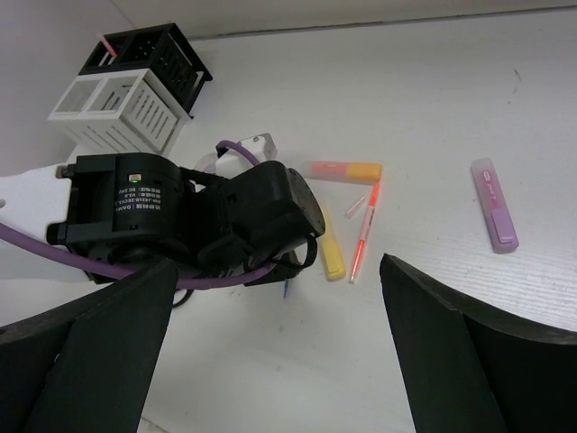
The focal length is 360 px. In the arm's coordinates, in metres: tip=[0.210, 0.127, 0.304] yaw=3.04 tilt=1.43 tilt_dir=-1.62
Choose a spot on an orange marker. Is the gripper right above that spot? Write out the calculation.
Orange marker: pixel (343, 170)
Going straight down, the gripper lands at: (380, 366)
Gap right in the image ≈ -0.015 m
Gap up in the image ≈ 0.251 m
Image right, in the arm's axes = (cos(yaw), sin(yaw)) = (cos(3.04), sin(3.04)) = (-0.995, 0.101)
Image up, in the arm's axes = (-sin(yaw), cos(yaw)) = (-0.101, -0.995)
Move = gap right × image right + gap up × image up = -0.015 × (-0.995, 0.101) + 0.251 × (-0.101, -0.995) = (-0.010, -0.251) m
Target = tip + move = (0.210, 0.127) + (-0.010, -0.251) = (0.200, -0.124) m
Distance to move = √((-0.010)² + (-0.251)²) = 0.251 m
Lined up (within 0.02 m)? 0.251 ≥ 0.02, so no
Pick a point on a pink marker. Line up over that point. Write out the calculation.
Pink marker: pixel (495, 216)
Going straight down, the gripper lands at: (380, 366)
Gap right in the image ≈ 0.148 m
Gap up in the image ≈ 0.145 m
Image right, in the arm's axes = (cos(yaw), sin(yaw)) = (cos(3.04), sin(3.04)) = (-0.995, 0.101)
Image up, in the arm's axes = (-sin(yaw), cos(yaw)) = (-0.101, -0.995)
Move = gap right × image right + gap up × image up = 0.148 × (-0.995, 0.101) + 0.145 × (-0.101, -0.995) = (-0.162, -0.129) m
Target = tip + move = (0.210, 0.127) + (-0.162, -0.129) = (0.048, -0.002) m
Distance to move = √((-0.162)² + (-0.129)²) = 0.207 m
Lined up to begin with (within 0.02 m)? 0.207 ≥ 0.02, so no
